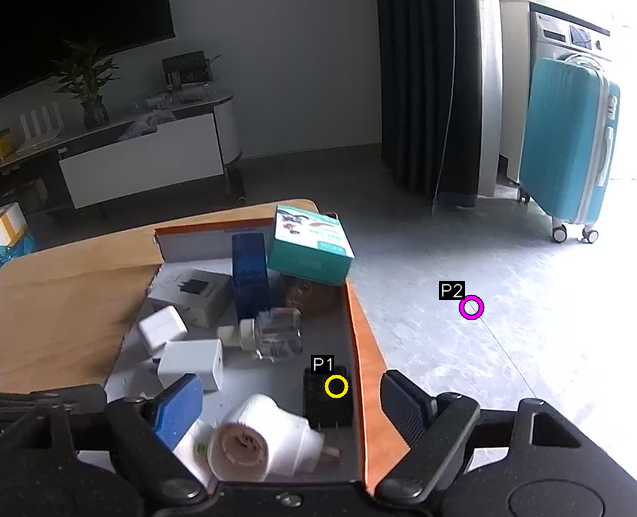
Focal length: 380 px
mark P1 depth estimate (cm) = 26.8
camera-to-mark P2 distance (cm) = 90.7
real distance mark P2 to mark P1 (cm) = 74.2
